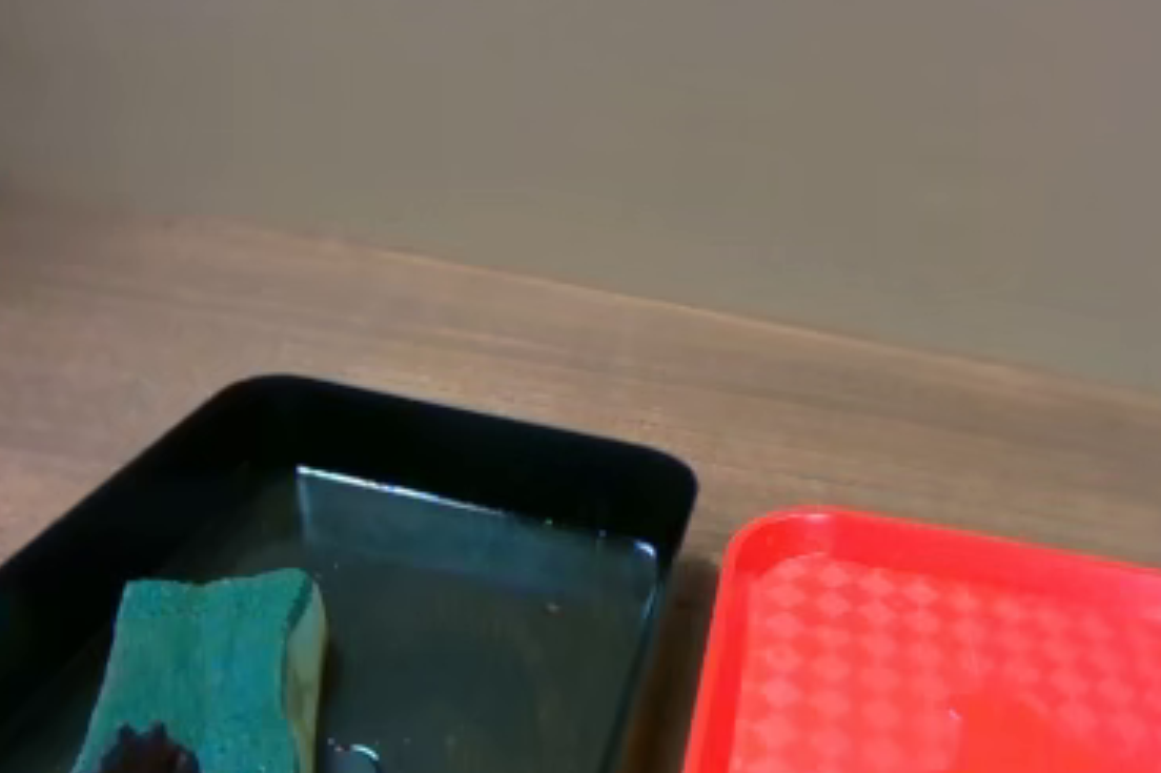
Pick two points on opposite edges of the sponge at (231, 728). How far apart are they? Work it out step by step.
Real span ≈ 5.6 cm
Opposite edges: (92, 720), (313, 733)
Apparent span = √((313 - 92)² + (733 - 720)²) = 221 px
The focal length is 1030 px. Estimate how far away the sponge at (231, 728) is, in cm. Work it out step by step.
Distance from the camera = focal length · real span / apparent span = 1030 · 5.6 / 221 = 26.1 cm
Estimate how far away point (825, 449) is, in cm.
49.9
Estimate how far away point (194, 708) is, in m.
0.275
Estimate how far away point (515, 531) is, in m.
0.402
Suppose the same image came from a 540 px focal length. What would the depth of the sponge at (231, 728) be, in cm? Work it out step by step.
Distance from the camera = focal length · real span / apparent span = 540 · 5.6 / 221 = 13.7 cm
